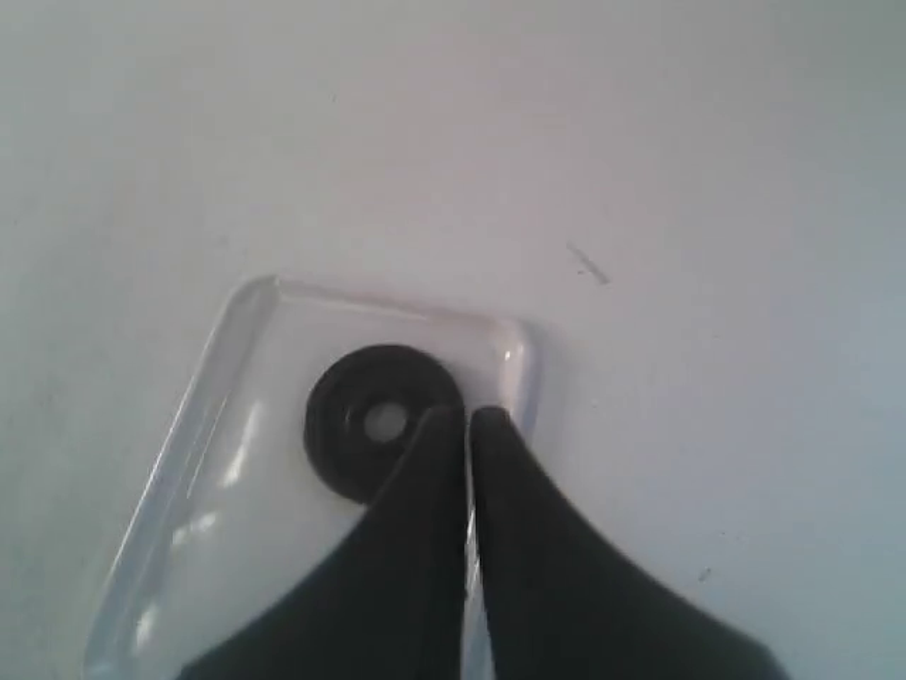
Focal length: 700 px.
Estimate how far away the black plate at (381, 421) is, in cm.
40.4
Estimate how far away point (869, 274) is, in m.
0.424
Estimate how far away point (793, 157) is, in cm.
47.1
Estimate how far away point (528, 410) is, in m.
0.401
